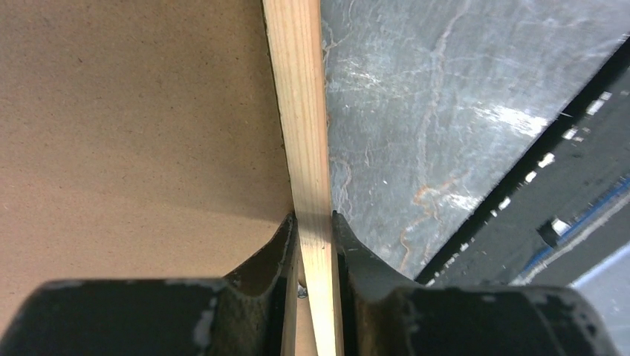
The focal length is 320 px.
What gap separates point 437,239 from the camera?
207mm

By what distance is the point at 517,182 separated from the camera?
181 mm

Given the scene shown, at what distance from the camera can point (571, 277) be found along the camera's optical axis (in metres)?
0.245

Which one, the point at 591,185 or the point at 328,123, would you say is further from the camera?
the point at 591,185

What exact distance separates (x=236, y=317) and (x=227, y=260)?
0.147 meters

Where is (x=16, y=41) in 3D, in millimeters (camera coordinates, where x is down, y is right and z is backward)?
(-44, -95, -101)

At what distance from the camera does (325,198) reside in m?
0.134

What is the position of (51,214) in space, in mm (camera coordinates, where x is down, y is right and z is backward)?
(16, -121, -144)

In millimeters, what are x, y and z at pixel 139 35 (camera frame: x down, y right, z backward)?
(-47, -58, -103)

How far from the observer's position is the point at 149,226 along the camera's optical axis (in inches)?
6.13

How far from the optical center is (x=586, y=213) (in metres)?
0.199

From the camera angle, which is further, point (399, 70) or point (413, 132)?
point (413, 132)

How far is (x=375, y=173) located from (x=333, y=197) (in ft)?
0.086

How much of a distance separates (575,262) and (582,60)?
6.50 inches

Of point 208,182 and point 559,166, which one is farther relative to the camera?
point 559,166

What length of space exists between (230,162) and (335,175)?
0.054m

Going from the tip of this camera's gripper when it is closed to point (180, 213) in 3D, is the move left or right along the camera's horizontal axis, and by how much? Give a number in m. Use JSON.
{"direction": "left", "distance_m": 0.064}

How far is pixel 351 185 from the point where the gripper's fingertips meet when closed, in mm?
31

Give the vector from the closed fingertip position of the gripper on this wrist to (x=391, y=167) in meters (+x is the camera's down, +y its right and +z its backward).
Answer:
(-0.024, 0.038, -0.015)

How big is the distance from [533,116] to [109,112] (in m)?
0.182

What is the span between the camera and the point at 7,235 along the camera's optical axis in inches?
5.92

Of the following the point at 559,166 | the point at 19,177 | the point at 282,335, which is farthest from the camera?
the point at 559,166

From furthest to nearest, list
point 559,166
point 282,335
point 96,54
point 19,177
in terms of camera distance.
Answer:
point 559,166 → point 19,177 → point 96,54 → point 282,335

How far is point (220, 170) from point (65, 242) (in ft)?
0.298

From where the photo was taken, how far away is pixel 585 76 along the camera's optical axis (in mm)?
140

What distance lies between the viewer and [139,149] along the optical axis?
0.420ft

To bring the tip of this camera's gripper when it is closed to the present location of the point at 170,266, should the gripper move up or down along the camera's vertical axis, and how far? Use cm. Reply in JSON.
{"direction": "down", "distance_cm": 3.0}
